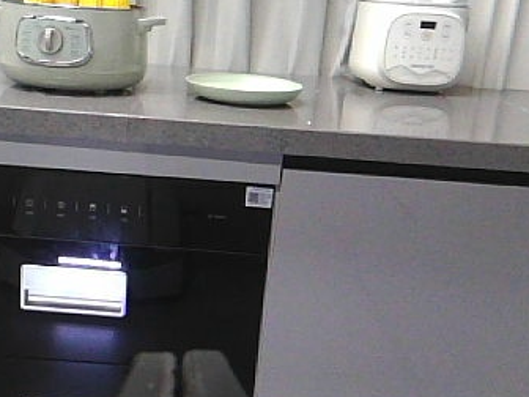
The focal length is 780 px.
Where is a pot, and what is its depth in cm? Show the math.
Position in the image: (51, 46)
Endpoints: (68, 88), (75, 6)
Span in pixels = √((75 − 68)² + (88 − 6)²) = 82 px
Real span ≈ 12.3 cm
Distance = focal length × real span / span in pixels = 780 × 12.3 / 82 = 117.0 cm
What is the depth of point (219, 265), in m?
1.185
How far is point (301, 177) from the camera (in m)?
1.129
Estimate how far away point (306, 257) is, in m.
1.168
